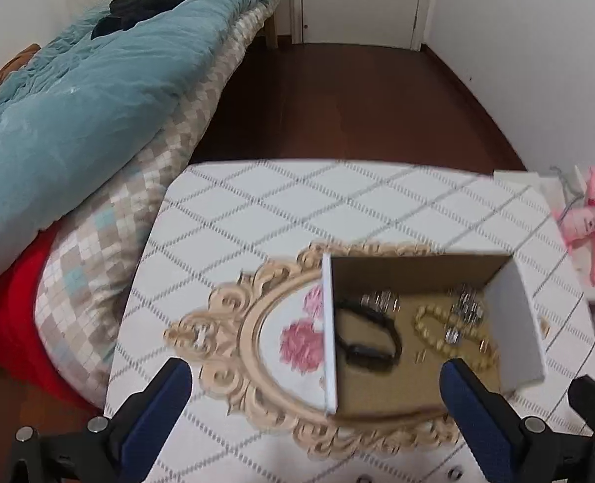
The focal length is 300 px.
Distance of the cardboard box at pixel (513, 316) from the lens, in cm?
21.7 cm

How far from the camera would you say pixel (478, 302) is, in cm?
26.6 cm

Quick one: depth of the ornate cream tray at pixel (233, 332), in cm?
26.9 cm

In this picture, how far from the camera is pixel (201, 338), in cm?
26.6 cm

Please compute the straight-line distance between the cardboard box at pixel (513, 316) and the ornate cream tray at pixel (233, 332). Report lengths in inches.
10.3 in

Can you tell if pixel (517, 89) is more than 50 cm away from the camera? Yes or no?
Yes

